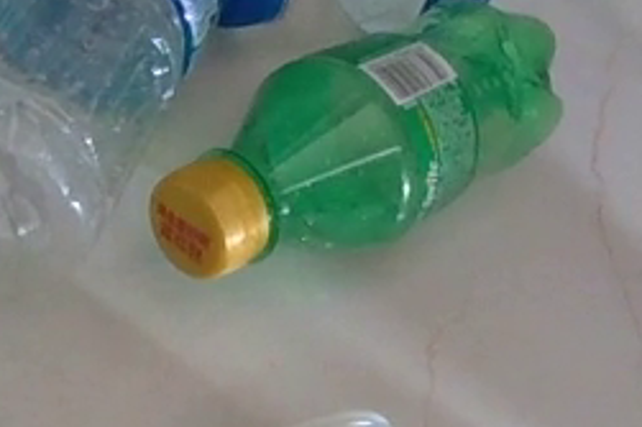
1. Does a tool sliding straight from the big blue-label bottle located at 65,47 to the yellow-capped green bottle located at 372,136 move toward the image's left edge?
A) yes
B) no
B
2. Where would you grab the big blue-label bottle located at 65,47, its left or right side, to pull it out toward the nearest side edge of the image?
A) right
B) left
B
